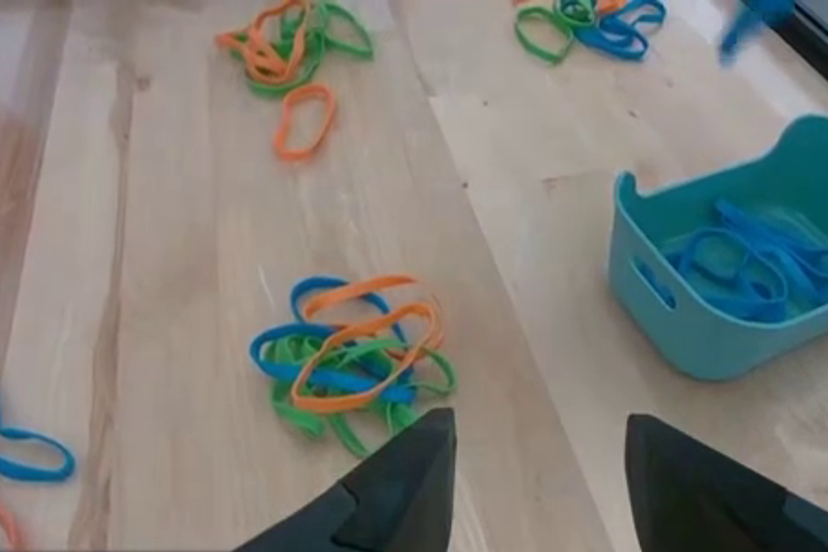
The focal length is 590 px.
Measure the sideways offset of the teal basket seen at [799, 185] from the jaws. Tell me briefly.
16.3 centimetres to the right, approximately.

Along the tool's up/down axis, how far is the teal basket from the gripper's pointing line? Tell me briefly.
Go 1.6 centimetres up.

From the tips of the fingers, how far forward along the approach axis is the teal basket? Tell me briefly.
24.6 centimetres from the fingertips.

